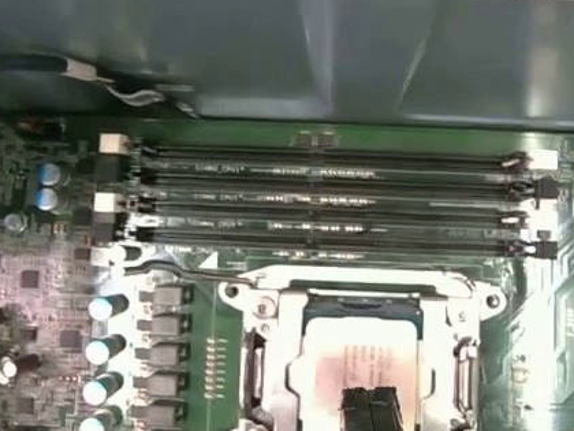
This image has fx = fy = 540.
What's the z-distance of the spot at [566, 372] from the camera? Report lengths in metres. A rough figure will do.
Looks like 0.19 m.
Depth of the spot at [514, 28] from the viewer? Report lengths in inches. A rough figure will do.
It's 4 in away.
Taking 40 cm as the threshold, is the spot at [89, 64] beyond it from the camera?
No
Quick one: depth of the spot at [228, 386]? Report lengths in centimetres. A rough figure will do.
About 20 cm.
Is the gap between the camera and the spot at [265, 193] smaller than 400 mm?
Yes
